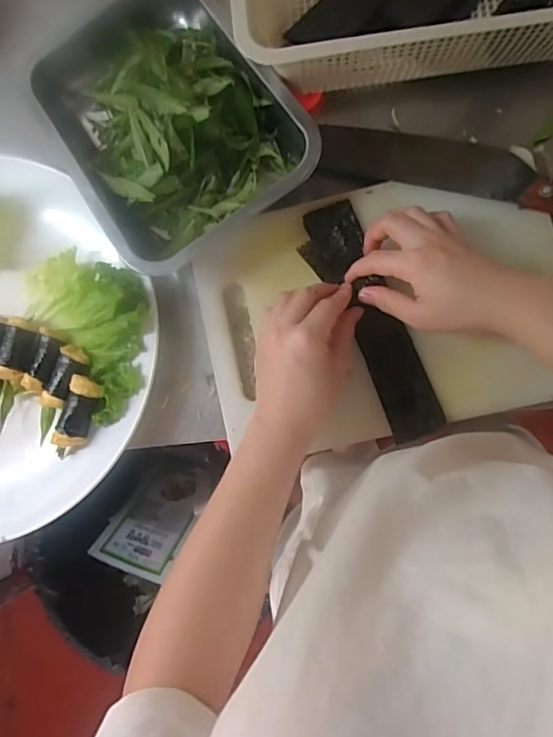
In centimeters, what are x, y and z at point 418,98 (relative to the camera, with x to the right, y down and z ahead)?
(13.2, -25.2, 47.5)

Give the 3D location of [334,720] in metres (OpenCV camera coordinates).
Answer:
(0.022, 0.130, 0.197)

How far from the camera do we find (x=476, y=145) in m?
0.44

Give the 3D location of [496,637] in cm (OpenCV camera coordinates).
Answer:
(8.6, 10.4, 20.5)

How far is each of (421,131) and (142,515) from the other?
33.14 inches

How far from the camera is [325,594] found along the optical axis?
0.25m

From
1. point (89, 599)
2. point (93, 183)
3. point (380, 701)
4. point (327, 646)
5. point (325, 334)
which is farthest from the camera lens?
point (89, 599)

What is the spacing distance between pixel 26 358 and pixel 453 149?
0.42 metres

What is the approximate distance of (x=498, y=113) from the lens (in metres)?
0.46

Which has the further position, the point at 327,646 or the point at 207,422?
the point at 207,422

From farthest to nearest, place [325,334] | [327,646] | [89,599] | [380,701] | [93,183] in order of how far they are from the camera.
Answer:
1. [89,599]
2. [93,183]
3. [325,334]
4. [327,646]
5. [380,701]

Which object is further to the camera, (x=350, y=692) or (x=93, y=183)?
(x=93, y=183)

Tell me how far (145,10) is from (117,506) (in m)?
0.84

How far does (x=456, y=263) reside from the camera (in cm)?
36.7

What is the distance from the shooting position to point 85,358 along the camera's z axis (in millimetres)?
464

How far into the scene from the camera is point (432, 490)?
0.32 metres

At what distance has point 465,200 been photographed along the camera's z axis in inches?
17.21

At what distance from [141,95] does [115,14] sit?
0.400 feet

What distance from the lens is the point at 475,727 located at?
0.19m

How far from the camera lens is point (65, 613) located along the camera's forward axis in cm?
90.7

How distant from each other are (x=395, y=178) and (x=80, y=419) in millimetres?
346

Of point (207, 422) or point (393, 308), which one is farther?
point (207, 422)

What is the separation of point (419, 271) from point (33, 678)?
1.62 metres
